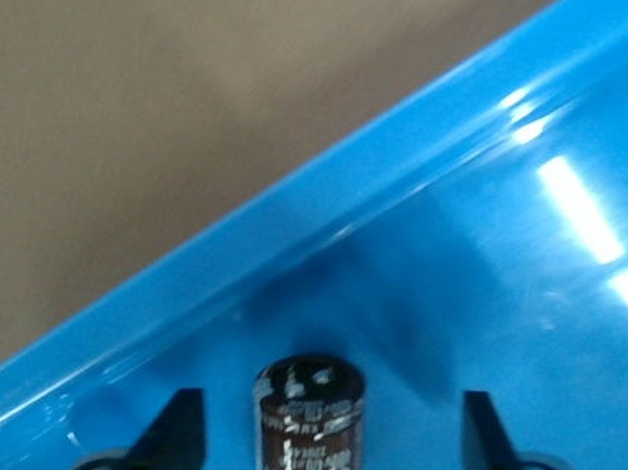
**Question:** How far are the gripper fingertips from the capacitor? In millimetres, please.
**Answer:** 32 mm

